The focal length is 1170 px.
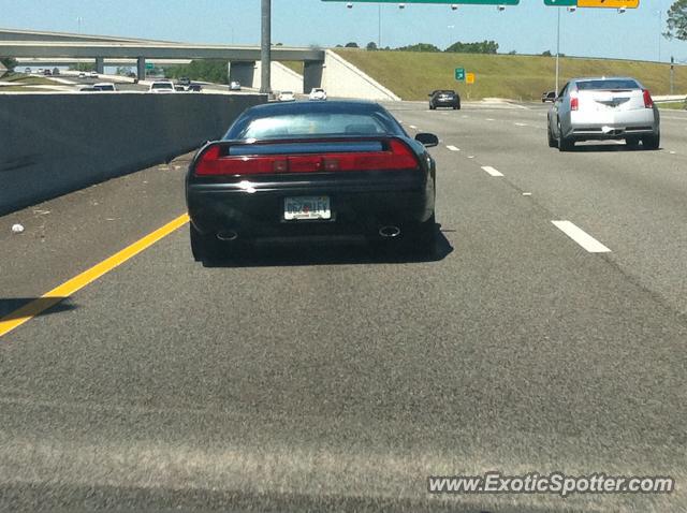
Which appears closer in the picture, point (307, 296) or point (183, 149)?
point (307, 296)

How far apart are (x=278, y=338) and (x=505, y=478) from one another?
8.25 ft

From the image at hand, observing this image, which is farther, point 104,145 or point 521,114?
point 521,114

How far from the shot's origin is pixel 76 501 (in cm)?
384

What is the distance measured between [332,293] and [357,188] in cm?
109

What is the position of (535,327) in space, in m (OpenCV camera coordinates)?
(1.07, 0.40, 6.54)

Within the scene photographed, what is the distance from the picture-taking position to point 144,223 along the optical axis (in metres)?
12.2

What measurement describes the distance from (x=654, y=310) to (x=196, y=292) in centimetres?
300

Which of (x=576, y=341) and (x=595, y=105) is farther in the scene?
(x=595, y=105)

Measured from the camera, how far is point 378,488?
12.9 feet

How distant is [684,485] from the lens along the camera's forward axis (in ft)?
12.9

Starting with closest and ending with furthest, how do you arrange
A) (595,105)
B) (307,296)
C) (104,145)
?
(307,296)
(104,145)
(595,105)

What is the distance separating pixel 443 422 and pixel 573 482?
854mm

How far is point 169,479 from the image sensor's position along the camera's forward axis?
4.06 metres

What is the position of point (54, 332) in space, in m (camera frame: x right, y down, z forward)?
(-1.65, 0.43, 6.65)

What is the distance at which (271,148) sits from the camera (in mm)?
8719

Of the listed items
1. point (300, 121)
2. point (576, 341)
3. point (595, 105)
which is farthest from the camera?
point (595, 105)

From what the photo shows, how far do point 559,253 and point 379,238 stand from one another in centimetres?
160

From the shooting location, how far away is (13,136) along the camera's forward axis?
43.2 feet

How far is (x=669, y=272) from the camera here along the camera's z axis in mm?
8438

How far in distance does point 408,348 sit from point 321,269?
286 centimetres

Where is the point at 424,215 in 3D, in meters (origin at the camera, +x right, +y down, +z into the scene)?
(0.61, -0.31, 8.82)

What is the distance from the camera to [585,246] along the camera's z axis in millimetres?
9852
